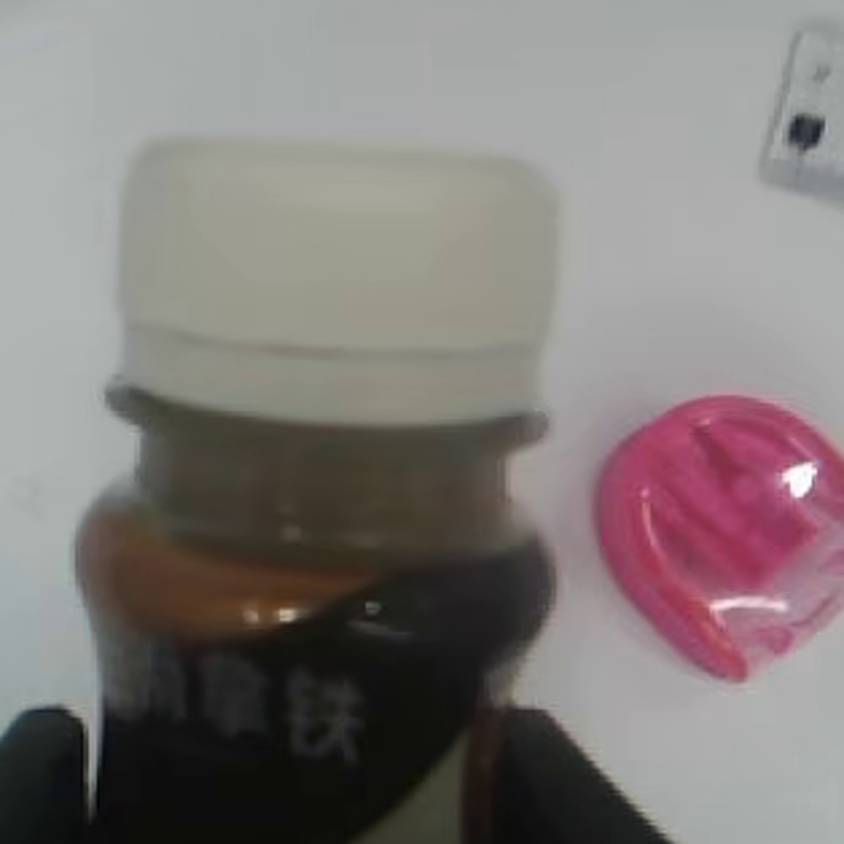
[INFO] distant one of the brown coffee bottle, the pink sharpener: the pink sharpener
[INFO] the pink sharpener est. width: 1.6 inches
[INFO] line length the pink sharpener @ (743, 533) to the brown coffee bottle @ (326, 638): 5.3 inches
